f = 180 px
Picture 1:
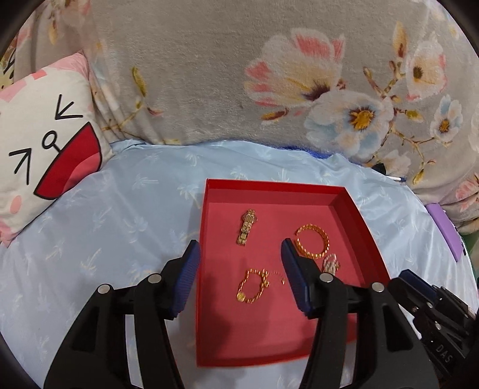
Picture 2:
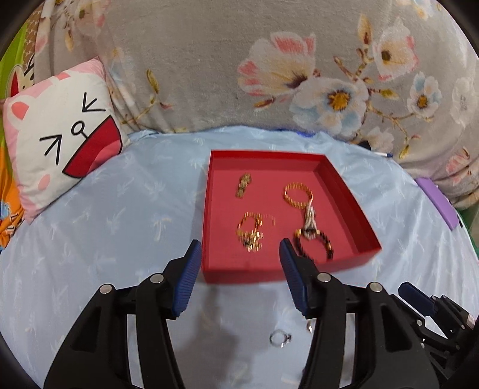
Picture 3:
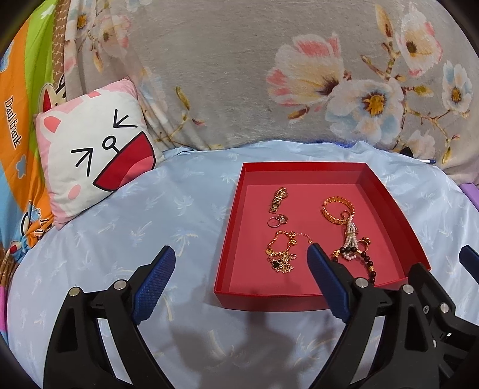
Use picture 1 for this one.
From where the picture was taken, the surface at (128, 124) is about 0.36 m away.
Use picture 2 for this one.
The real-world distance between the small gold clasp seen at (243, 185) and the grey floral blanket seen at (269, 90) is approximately 0.25 m.
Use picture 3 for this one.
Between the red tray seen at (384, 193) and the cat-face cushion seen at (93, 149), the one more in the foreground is the red tray.
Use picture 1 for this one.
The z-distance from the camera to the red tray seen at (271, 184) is 0.28 m.
